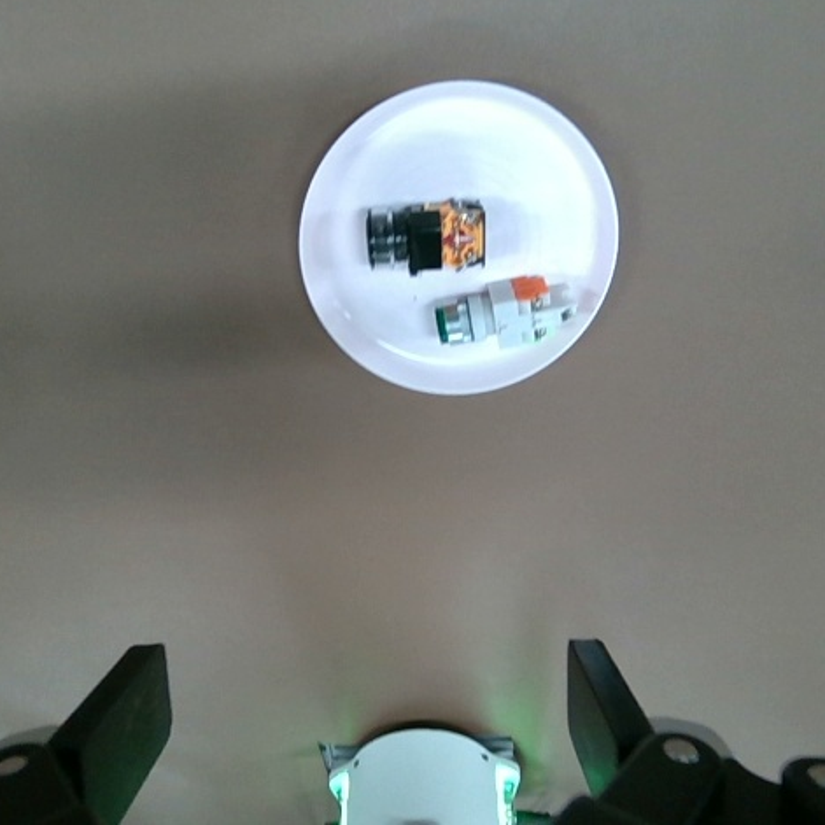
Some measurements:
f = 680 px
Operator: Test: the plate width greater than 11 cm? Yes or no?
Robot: Yes
